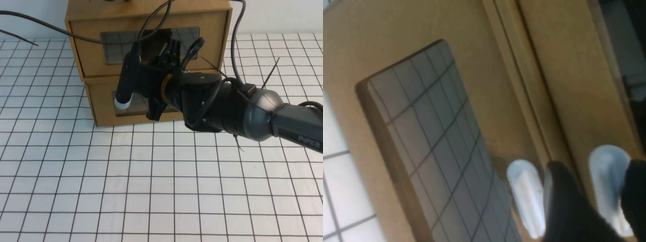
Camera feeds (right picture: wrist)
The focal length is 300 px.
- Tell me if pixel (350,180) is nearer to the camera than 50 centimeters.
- Yes.
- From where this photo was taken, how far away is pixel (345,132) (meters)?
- Maybe 0.210 meters.
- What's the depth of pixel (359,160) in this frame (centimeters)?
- Maybe 21.1 centimeters.
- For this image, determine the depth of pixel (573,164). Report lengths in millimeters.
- The depth is 139 millimeters.
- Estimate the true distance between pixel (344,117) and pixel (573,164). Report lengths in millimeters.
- 151 millimeters or so.
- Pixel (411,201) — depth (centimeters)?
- It's 20.5 centimeters away.
